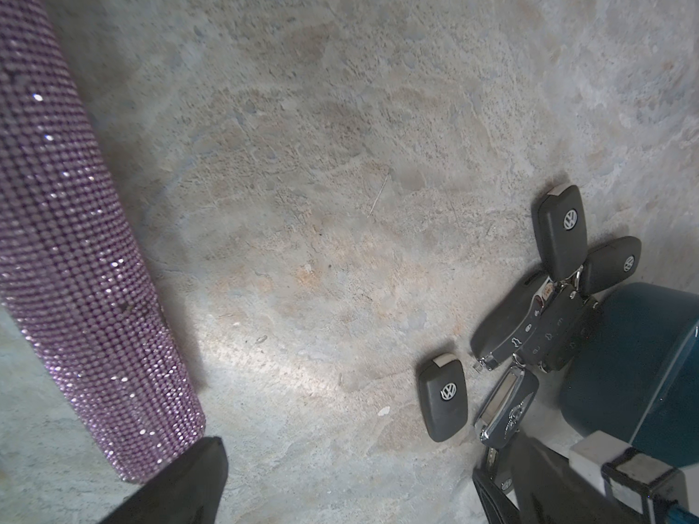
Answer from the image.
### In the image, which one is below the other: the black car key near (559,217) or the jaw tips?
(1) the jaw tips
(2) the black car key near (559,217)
(1) the jaw tips

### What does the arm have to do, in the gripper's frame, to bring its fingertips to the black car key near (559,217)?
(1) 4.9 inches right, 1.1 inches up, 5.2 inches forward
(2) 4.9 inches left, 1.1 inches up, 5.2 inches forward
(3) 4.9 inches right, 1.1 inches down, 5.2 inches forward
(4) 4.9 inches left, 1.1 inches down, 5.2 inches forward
(1) 4.9 inches right, 1.1 inches up, 5.2 inches forward

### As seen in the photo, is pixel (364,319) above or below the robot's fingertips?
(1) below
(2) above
(2) above

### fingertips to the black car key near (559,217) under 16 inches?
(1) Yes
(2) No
(1) Yes

